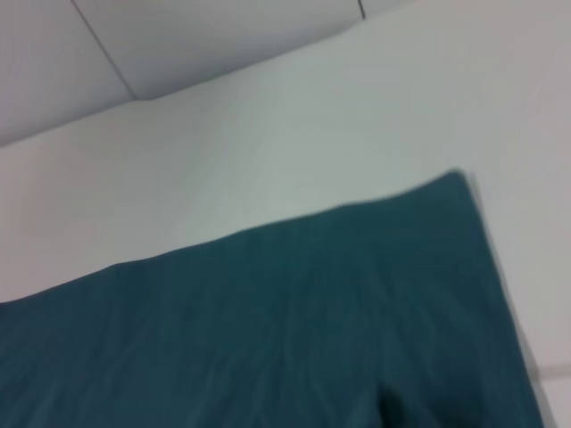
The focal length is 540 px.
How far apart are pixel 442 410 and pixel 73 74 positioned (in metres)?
0.754

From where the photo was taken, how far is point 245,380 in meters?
0.388

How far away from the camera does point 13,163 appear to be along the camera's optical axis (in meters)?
0.875

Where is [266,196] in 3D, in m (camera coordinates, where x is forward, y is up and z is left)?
(0.555, 0.019, 0.026)

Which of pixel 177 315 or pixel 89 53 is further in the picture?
pixel 89 53

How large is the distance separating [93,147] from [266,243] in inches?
17.28

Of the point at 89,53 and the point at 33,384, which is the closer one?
the point at 33,384

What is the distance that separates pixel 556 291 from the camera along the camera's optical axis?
1.154 feet

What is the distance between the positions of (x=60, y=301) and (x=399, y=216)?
342mm

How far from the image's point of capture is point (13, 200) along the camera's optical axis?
0.771 metres

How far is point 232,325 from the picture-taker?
17.04 inches

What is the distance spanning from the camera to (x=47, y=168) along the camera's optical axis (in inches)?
31.97

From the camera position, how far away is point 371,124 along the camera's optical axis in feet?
1.930

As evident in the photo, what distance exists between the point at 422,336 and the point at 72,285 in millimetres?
366

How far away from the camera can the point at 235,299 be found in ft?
1.491

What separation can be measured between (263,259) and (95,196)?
0.315 metres

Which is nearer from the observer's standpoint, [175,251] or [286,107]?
[175,251]

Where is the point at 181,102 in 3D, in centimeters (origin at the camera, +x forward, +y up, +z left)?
(82.9, 17.3, 16.8)

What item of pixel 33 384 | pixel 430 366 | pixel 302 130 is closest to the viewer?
pixel 430 366

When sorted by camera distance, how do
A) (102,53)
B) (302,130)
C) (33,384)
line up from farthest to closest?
(102,53) → (302,130) → (33,384)

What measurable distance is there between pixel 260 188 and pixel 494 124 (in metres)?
0.238

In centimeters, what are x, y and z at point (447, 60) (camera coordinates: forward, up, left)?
(63.4, 18.1, -18.1)

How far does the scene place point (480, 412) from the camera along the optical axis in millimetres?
310
